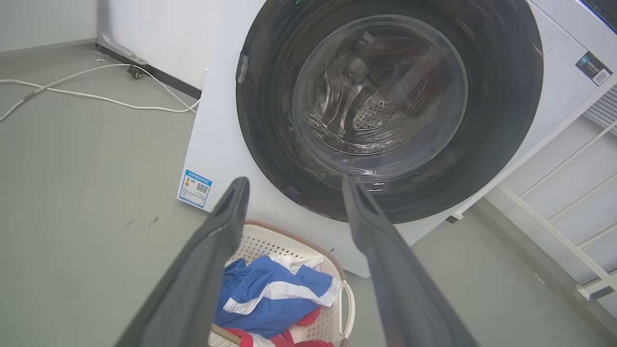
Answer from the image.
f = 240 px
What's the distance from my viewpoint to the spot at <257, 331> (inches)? That's 17.6 in.
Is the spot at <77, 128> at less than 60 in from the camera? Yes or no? yes
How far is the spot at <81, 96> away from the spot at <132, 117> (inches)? ~7.2 in
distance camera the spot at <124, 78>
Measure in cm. Approximately 96.0 cm.
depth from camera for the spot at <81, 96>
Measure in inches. The camera is 30.8 in from the spot at <81, 96>.
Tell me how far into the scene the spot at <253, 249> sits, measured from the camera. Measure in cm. That's 58.0 cm.
